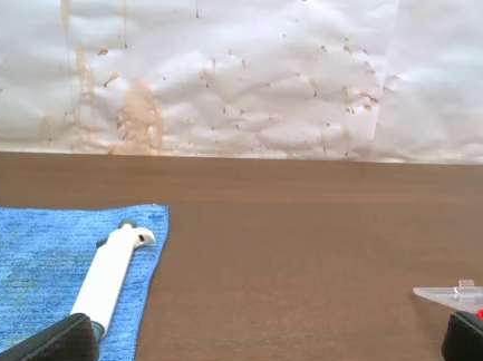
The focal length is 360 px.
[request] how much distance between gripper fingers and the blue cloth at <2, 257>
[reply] 0.37 meters
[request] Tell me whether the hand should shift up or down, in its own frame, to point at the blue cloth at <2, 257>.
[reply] down
